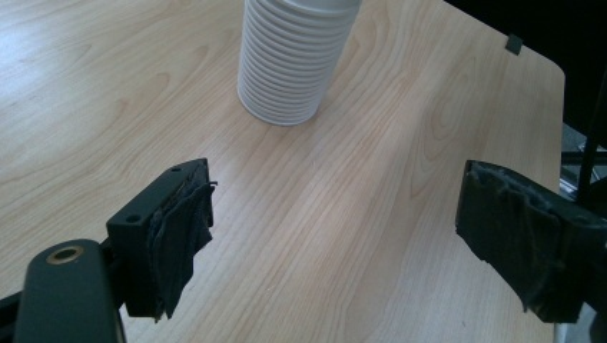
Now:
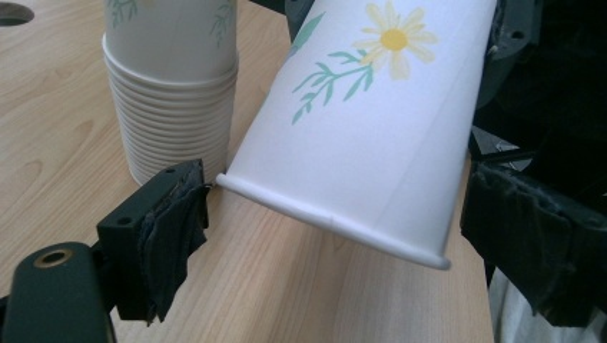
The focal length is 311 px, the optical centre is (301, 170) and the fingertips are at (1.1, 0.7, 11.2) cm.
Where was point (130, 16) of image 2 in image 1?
out of view
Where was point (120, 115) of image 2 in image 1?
[246, 33]
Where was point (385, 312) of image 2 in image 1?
[451, 259]
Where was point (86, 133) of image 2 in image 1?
[202, 56]
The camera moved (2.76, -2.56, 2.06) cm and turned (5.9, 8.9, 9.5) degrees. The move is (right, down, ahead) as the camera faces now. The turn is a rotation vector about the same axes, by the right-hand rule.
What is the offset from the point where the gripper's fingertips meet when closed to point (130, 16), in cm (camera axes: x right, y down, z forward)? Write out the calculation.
Match in image 1: out of view, so can't triangulate
Depth ≈ 13.5 cm
Right of the camera = (x − centre x) × depth / focal length = (130 − 301) × 13.5 / 311 = -7.4 cm
Down from the camera = (y − centre y) × depth / focal length = (16 − 170) × 13.5 / 311 = -6.7 cm
Offset = (right, down, depth) − fingertips = (-7.4, -6.7, 13.5) − (1.1, 0.7, 11.2) = (-8.5, -7.4, 2.3) cm
If I closed now, would that point be between the fingertips? no
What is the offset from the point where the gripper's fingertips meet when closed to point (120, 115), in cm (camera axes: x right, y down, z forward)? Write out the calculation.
Match in image 1: (246, 33)
Lens distortion: small
With the camera's turn undone = (246, 33) rotated by (-5.9, -8.9, -9.5) degrees = (178, 79)
Parallax in x = 178 − 120 = 58 px
Pixels from centre = 178 − 301 = -123 px
Depth = (focal length × move right − pixels from centre × move ahead) / parallax = (311 × 2.76 − (-123) × 2.06) / 58 = (858.36 − (-253.38)) / 58 = 1111.74 / 58 = 19.2 cm
Right of the camera = (x − centre x) × depth / focal length = (120 − 301) × 19.2 / 311 = -11.2 cm
Down from the camera = (y − centre y) × depth / focal length = (115 − 170) × 19.2 / 311 = -3.4 cm
Offset = (right, down, depth) − fingertips = (-11.2, -3.4, 19.2) − (1.1, 0.7, 11.2) = (-12.3, -4.1, 8.0) cm
If I closed now, would that point be between the fingertips? no
